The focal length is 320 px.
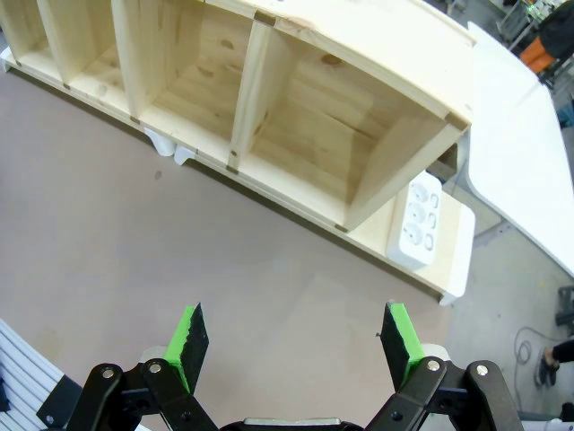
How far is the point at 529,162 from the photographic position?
34.55 inches

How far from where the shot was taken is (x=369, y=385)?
0.47 metres

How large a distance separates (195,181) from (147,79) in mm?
188

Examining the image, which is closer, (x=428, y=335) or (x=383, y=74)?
(x=383, y=74)

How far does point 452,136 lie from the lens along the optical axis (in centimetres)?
26.6

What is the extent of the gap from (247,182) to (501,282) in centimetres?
202.2

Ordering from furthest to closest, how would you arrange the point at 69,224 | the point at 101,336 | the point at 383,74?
the point at 69,224
the point at 101,336
the point at 383,74

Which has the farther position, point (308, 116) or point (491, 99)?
point (491, 99)

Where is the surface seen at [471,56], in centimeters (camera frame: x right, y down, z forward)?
(21.2, -19.3, 30.0)

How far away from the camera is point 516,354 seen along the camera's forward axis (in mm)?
1621

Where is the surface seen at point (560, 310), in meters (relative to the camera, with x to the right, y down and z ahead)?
(2.174, 0.693, 1.872)

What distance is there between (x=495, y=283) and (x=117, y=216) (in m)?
2.11

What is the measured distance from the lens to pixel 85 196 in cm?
47.3

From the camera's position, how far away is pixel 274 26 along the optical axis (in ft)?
0.81

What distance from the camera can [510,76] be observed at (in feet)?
3.66

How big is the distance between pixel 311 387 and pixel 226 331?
155 millimetres

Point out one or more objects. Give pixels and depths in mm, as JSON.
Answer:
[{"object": "power strip", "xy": [416, 220], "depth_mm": 503}]

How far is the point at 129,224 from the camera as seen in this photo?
1.564 feet
